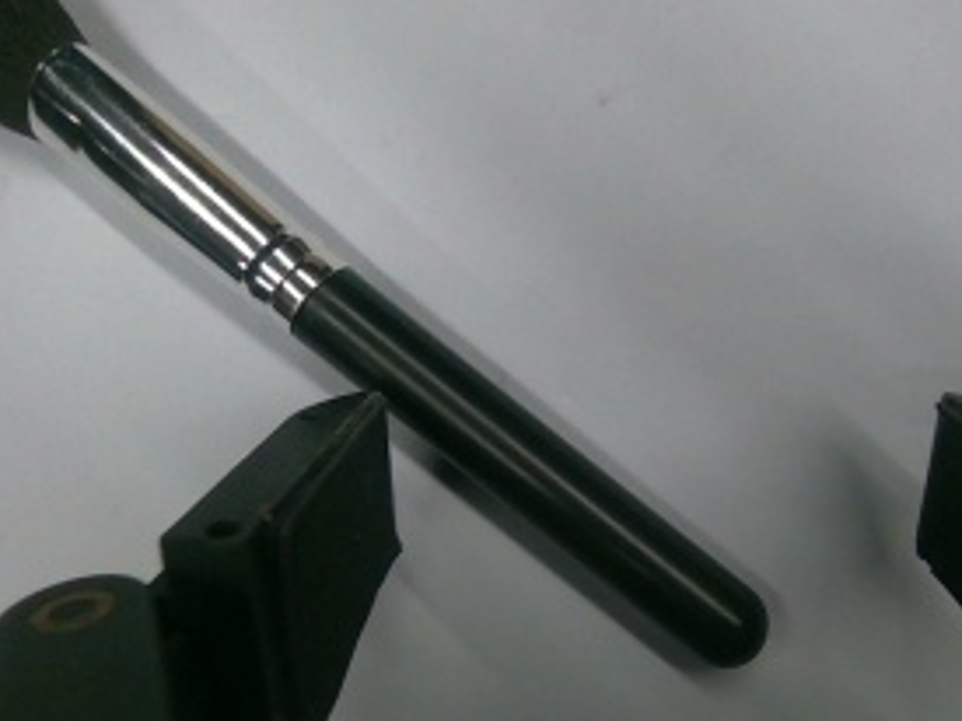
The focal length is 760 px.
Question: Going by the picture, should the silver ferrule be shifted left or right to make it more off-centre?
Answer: left

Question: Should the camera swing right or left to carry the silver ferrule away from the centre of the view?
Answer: right

